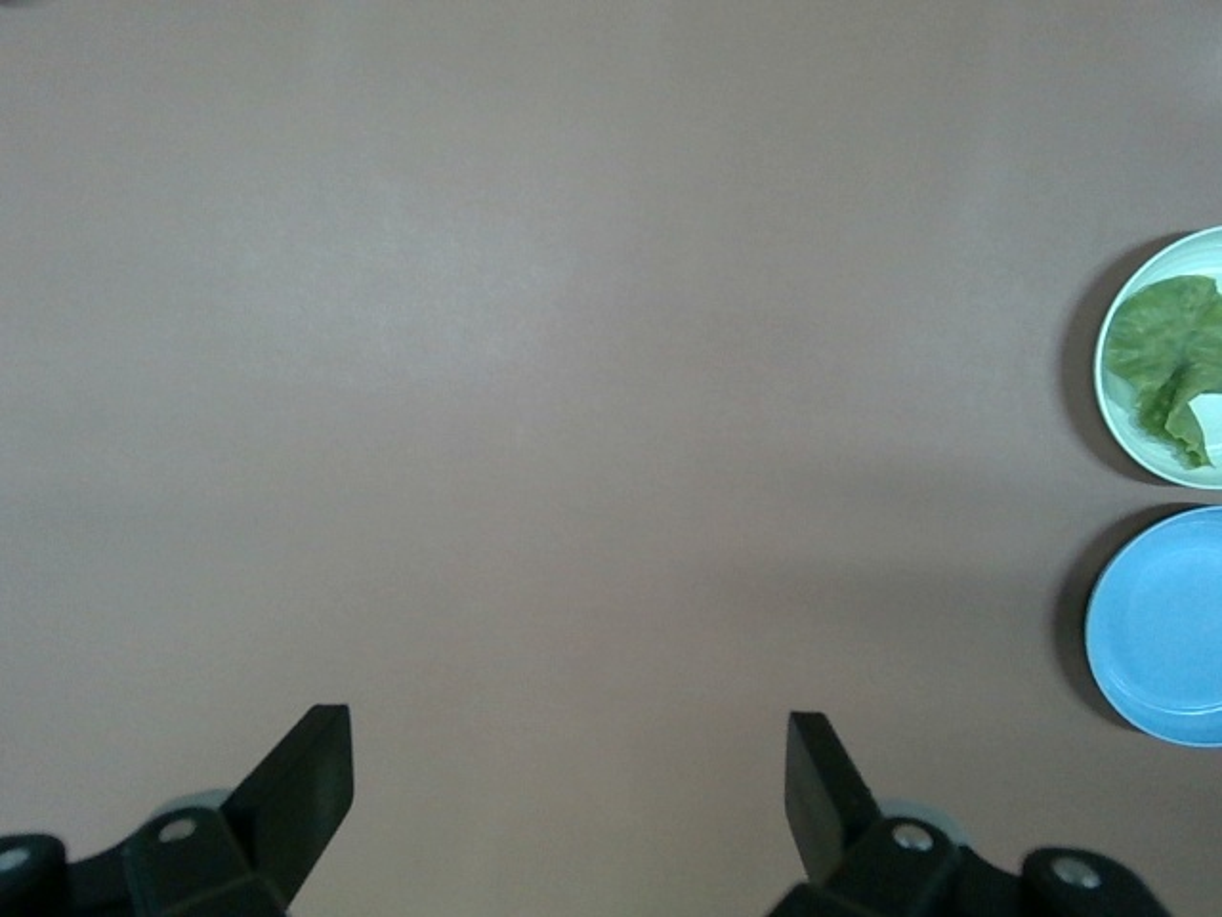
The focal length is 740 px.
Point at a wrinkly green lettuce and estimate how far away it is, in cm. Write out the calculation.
Location: (1165, 339)
Opposite edges: (1162, 281), (1162, 440)
Size in pixels = 440 - 281 = 159 px
Actual size ≈ 12.3 cm
Depth = focal length · actual size / size in pixels = 740 · 12.3 / 159 = 57.2 cm
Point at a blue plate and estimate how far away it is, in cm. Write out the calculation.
Location: (1156, 600)
Opposite edges: (1154, 526), (1154, 734)
Size in pixels = 734 - 526 = 208 px
Actual size ≈ 17.4 cm
Depth = focal length · actual size / size in pixels = 740 · 17.4 / 208 = 61.9 cm
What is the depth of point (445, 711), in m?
0.645
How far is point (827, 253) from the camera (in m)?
0.581
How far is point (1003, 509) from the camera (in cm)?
60.0
